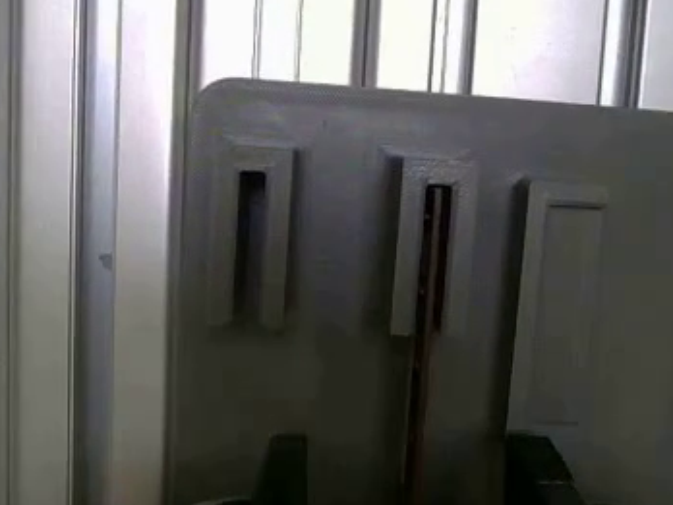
How much further from the camera does the surface at 89,190 appear to be than the like block at 225,235? Say it as you would aloud. Answer: One inch.
What's the depth of the surface at 300,469 in this frame? Say it as you would aloud. Answer: Six inches.
how far away is the surface at 320,47 from the camera in this shot
Say it as you would aloud. Answer: Seven inches.
How far away does the surface at 407,146 sit from the point where this was shot? Say it as you would aloud. Answer: Six inches.
What distance is there between the surface at 320,47 and the like block at 225,235? Say it as you would aloud. Answer: Two inches.
How far into the scene is the surface at 304,293, counting from the camera? Say it as you would aloud. Answer: Seven inches.
